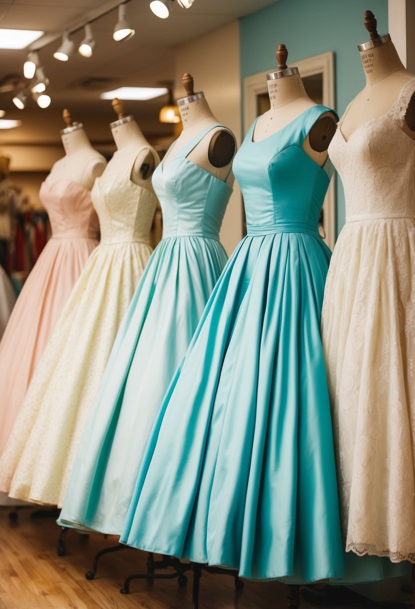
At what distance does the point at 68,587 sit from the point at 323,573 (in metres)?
1.22

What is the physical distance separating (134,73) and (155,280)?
2.40 m

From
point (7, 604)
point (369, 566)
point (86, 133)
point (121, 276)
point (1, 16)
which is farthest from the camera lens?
point (86, 133)

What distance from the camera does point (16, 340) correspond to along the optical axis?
3.84 m

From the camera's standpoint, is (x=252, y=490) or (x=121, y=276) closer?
(x=252, y=490)

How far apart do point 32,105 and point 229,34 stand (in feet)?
5.31

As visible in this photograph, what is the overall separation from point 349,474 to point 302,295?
541 millimetres

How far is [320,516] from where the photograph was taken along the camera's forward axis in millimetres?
2074

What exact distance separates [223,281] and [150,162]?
1.00 meters

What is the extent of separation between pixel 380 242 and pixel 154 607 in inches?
56.2

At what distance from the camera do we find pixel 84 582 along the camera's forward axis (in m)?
2.97

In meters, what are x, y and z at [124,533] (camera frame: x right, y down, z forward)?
(-0.24, 0.67, 2.40)

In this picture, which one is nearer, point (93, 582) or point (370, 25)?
point (370, 25)

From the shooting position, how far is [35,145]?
531 centimetres

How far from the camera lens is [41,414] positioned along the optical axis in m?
3.30

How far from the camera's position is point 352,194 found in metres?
2.32

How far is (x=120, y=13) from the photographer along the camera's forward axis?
336cm

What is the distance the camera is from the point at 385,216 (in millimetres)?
2230

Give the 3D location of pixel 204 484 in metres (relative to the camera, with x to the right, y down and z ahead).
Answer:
(-0.01, 0.50, 2.29)

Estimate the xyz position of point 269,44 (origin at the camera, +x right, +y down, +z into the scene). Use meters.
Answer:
(0.31, -1.29, 4.06)

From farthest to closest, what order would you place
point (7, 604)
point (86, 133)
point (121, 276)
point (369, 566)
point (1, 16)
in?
point (86, 133) → point (1, 16) → point (121, 276) → point (7, 604) → point (369, 566)

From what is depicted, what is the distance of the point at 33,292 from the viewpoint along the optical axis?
3844 mm

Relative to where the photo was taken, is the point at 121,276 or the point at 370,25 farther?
the point at 121,276
